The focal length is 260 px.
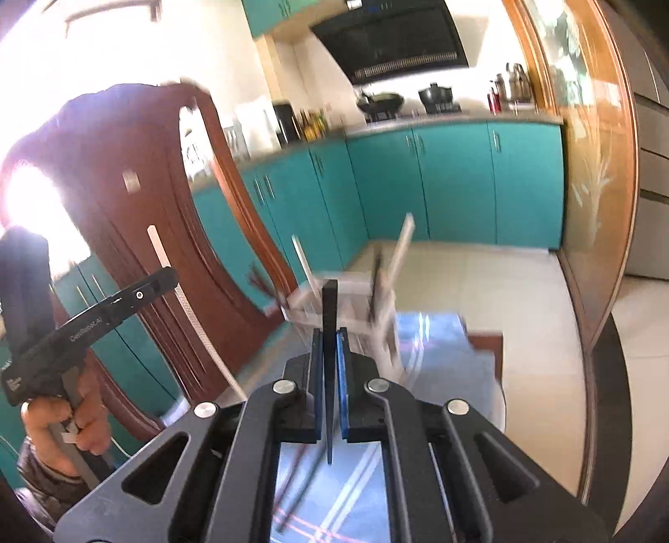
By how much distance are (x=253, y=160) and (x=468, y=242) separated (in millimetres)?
1263

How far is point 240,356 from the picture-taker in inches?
15.62

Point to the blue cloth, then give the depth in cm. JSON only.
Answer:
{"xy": [439, 364], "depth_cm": 35.9}

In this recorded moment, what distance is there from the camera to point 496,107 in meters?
1.168

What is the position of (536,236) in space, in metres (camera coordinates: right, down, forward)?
(1.182, -0.201, 1.122)

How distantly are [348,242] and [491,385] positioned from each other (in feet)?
4.316

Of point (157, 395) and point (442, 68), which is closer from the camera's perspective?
point (157, 395)

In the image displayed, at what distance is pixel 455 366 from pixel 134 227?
0.509 m

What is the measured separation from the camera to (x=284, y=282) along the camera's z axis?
50.5 cm

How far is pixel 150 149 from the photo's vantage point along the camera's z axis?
29.6 cm

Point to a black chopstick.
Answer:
[329, 305]

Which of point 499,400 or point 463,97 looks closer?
point 499,400

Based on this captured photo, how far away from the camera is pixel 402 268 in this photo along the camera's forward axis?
57.14 inches

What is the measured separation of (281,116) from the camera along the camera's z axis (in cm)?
126.4

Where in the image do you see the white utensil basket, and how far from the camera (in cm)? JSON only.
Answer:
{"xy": [356, 309], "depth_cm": 36.8}

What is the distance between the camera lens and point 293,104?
68.57 inches

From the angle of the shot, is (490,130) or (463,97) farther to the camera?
(463,97)

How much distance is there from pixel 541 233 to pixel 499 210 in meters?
0.305

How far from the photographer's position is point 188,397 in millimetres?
310

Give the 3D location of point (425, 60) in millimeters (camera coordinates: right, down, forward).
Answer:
(644, -1433, 1217)
